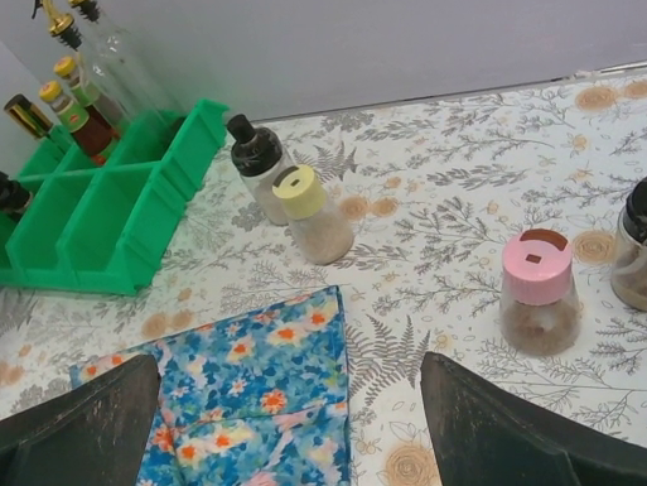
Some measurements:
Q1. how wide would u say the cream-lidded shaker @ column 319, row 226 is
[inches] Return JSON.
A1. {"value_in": 2.1}

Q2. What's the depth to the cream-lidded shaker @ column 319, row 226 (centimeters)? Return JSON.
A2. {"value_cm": 52.8}

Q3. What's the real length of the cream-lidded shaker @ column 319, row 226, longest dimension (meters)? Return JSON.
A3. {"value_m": 0.114}

